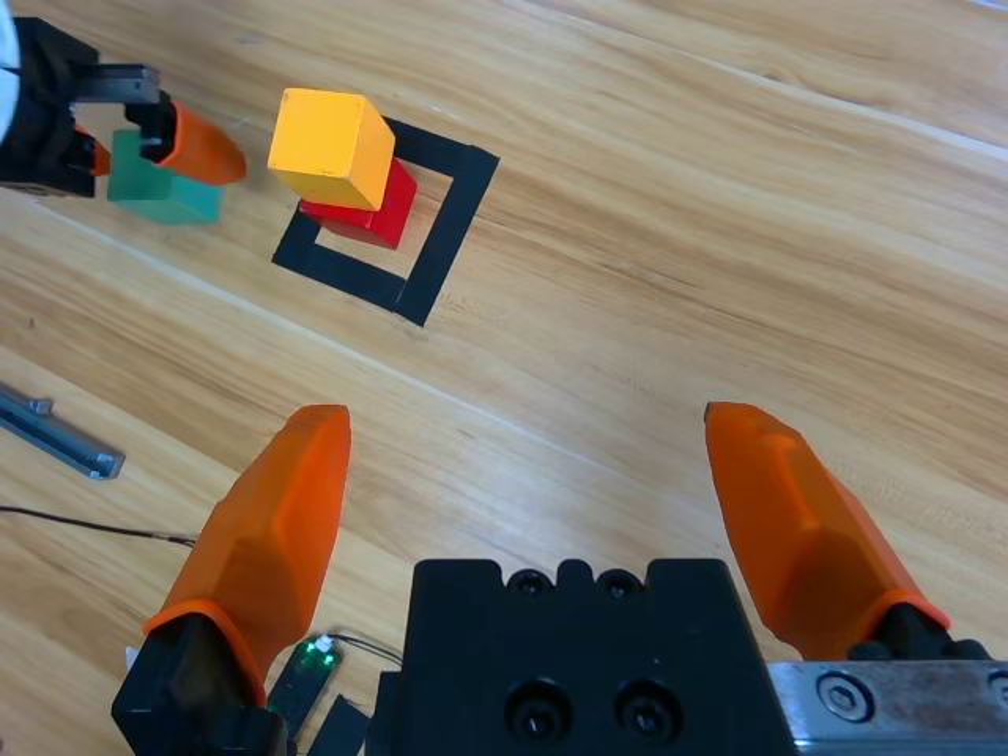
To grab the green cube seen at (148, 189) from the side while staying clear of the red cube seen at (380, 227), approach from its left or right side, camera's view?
left

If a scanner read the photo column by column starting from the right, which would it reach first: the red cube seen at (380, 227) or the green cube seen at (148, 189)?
the red cube

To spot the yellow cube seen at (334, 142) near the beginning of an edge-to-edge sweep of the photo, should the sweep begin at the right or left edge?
left

